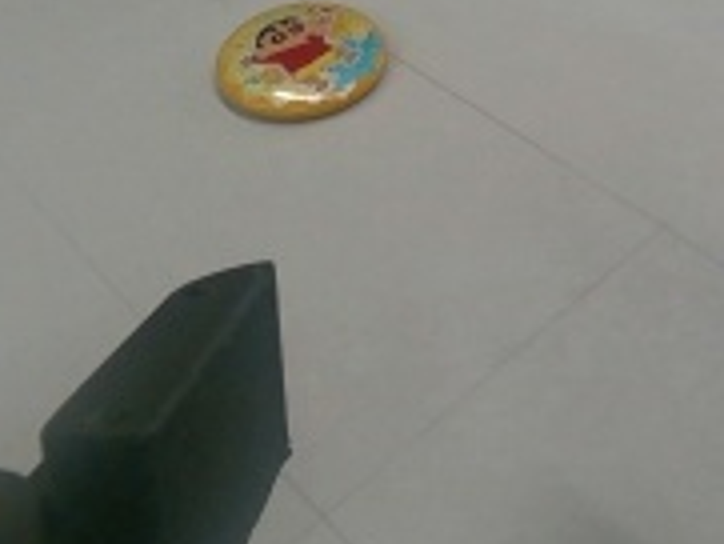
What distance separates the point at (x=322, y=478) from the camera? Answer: 157 millimeters
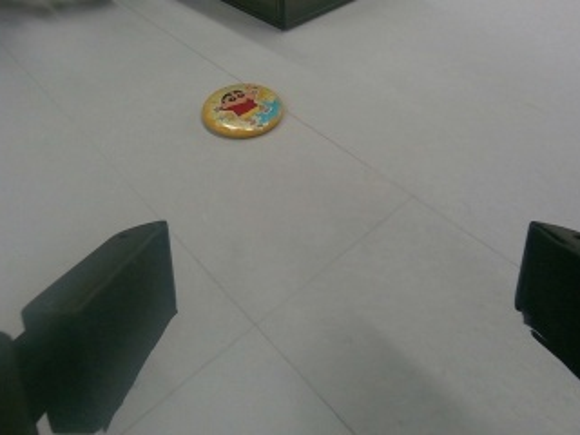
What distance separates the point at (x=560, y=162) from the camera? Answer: 194 millimeters
